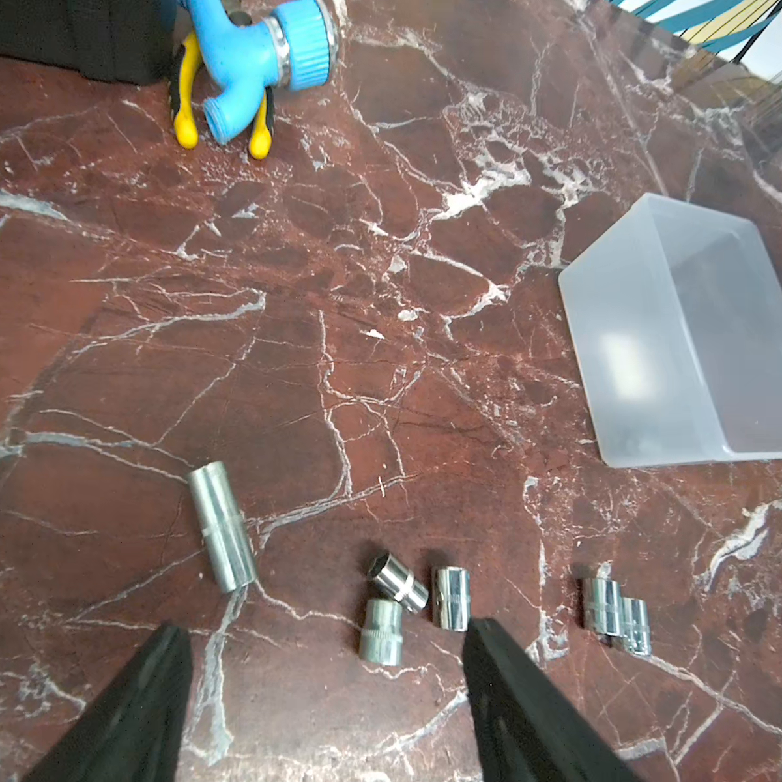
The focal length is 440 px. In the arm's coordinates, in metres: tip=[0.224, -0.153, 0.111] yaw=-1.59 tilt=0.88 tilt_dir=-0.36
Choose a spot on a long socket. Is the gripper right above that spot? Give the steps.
Long socket: pixel (221, 534)
Where the gripper would land: (235, 599)
Gap right in the image ≈ -0.010 m
Gap up in the image ≈ 0.024 m
Image right, in the arm's axes = (cos(yaw), sin(yaw)) = (cos(-1.59), sin(-1.59)) = (-0.019, -1.000)
Image up, in the arm's axes = (-sin(yaw), cos(yaw)) = (1.000, -0.019)
Move = gap right × image right + gap up × image up = -0.010 × (-0.019, -1.000) + 0.024 × (1.000, -0.019) = (0.024, 0.010) m
New position = tip + move = (0.224, -0.153) + (0.024, 0.010) = (0.248, -0.143) m
Length of the move = √(0.024² + 0.010²) = 0.026 m
Lined up (within 0.02 m)? 0.026 ≥ 0.02, so no
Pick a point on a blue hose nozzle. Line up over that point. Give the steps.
Blue hose nozzle: pixel (257, 55)
Where the gripper would land: (235, 599)
Gap right in the image ≈ -0.013 m (measured parallel to the ground, though from here the point appears right of the landing spot)
Gap up in the image ≈ 0.246 m
Image right, in the arm's axes = (cos(yaw), sin(yaw)) = (cos(-1.59), sin(-1.59)) = (-0.019, -1.000)
Image up, in the arm's axes = (-sin(yaw), cos(yaw)) = (1.000, -0.019)
Move = gap right × image right + gap up × image up = -0.013 × (-0.019, -1.000) + 0.246 × (1.000, -0.019) = (0.246, 0.008) m
New position = tip + move = (0.224, -0.153) + (0.246, 0.008) = (0.470, -0.145) m
Length of the move = √(0.246² + 0.008²) = 0.246 m
Lined up before moving (within 0.02 m)? 0.246 ≥ 0.02, so no
